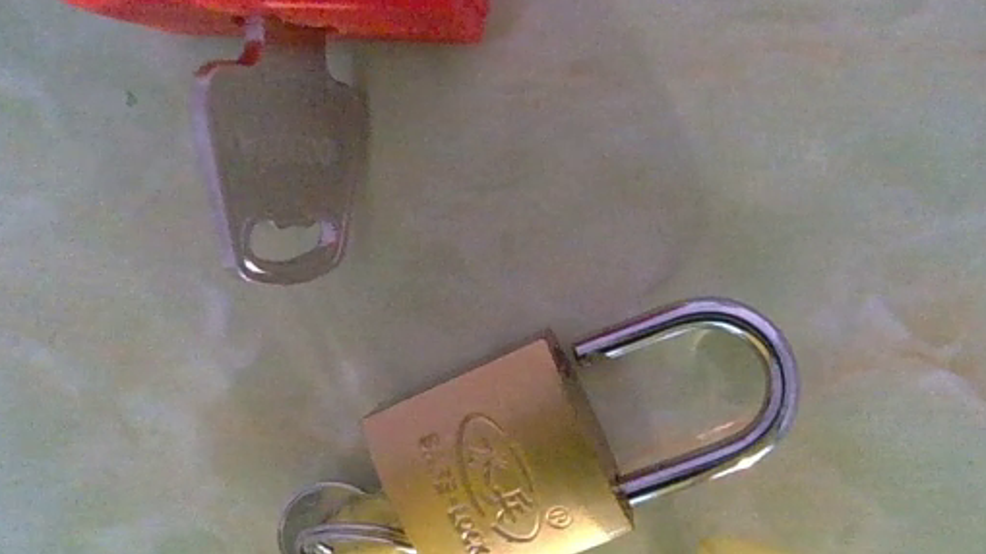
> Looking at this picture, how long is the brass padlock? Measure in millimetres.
50
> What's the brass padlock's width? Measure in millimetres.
24
